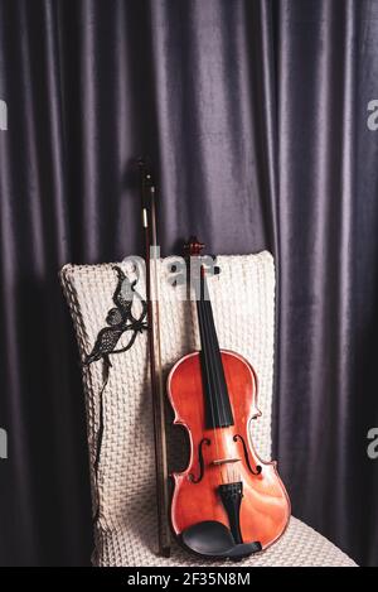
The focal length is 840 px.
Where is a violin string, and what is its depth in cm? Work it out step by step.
Location: (214, 357)
Endpoints: (202, 274), (229, 481)
Size in pixels = sqrt((229 - 202)^2 + (481 - 274)^2) = 209 px
Physical size: about 38.5 cm
Depth = focal length * physical size / size in pixels = 840 * 38.5 / 209 = 154.7 cm
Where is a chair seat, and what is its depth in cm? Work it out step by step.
Location: (275, 554)
Endpoints: (98, 547), (355, 564)
Size in pixels = sqrt((355 - 98)^2 + (564 - 547)^2) = 258 px
Physical size: about 46.3 cm
Depth = focal length * physical size / size in pixels = 840 * 46.3 / 258 = 150.7 cm
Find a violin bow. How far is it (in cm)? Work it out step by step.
Location: (156, 352)
Endpoints: (141, 159), (164, 553)
Size in pixels = sqrt((164 - 141)^2 + (553 - 159)^2) = 395 px
Physical size: about 72.9 cm
Depth = focal length * physical size / size in pixels = 840 * 72.9 / 395 = 155.0 cm
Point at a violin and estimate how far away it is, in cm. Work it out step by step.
Location: (221, 447)
Endpoints: (193, 237), (236, 558)
Size in pixels = sqrt((236 - 193)^2 + (558 - 237)^2) = 324 px
Physical size: about 57.8 cm
Depth = focal length * physical size / size in pixels = 840 * 57.8 / 324 = 149.9 cm
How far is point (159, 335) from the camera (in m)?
1.57
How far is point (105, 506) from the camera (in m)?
1.59
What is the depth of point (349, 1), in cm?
172.3
